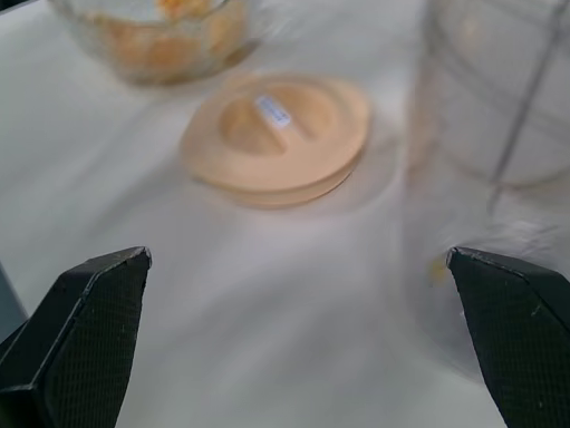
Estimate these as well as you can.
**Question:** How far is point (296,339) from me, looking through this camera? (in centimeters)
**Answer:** 22.9 cm

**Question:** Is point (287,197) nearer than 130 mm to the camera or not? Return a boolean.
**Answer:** False

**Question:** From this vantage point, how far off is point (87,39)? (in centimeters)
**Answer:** 39.5 cm

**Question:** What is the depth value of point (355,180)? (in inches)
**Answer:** 11.6 in

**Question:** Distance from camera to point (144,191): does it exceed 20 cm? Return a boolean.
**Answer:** True

